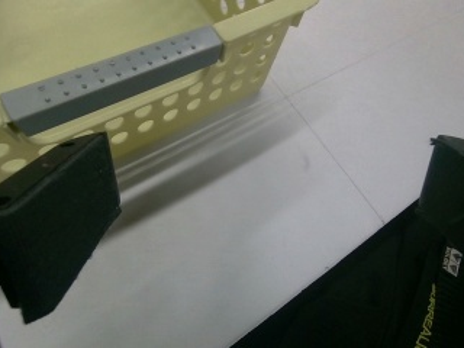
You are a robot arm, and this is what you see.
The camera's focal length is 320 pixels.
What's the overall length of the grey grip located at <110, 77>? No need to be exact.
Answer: About 80 millimetres.
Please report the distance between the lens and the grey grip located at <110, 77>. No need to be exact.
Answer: About 111 millimetres.
